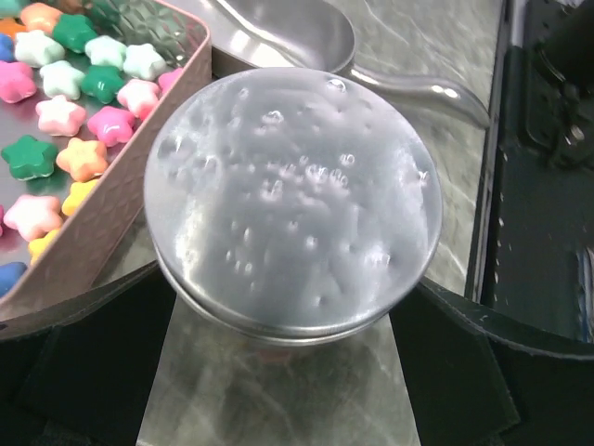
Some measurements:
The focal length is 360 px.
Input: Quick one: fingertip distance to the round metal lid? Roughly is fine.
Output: Distance is 6 centimeters.
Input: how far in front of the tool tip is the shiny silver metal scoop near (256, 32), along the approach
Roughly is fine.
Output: Around 20 centimeters to go.
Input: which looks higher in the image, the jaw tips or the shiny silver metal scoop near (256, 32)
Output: In the image, the shiny silver metal scoop near (256, 32) appears higher than the jaw tips.
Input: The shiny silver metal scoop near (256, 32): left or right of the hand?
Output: For the shiny silver metal scoop near (256, 32), it's left.
